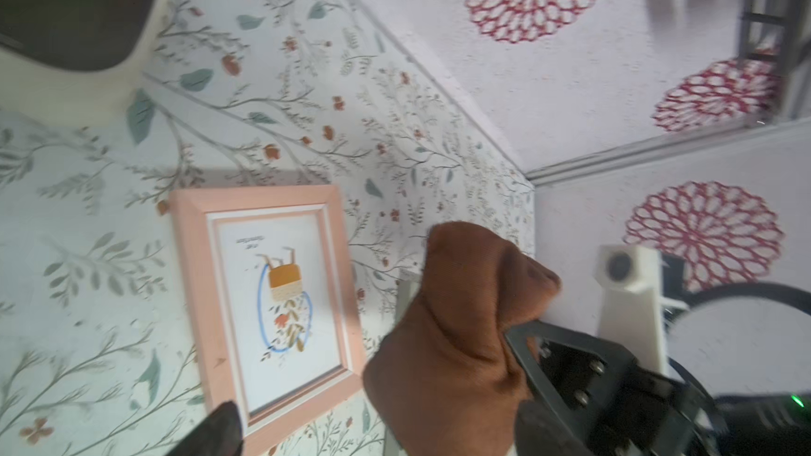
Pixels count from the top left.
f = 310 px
how far sideways is the brown cloth @ x=459, y=350 from the tool tip
A: right by 4.4 centimeters
B: left by 4.4 centimeters
Answer: A: right by 4.4 centimeters
If the end effector travels 6 centimeters straight along where it's pointed, does it stop short of the brown cloth @ x=459, y=350?
A: No
B: Yes
Answer: B: Yes
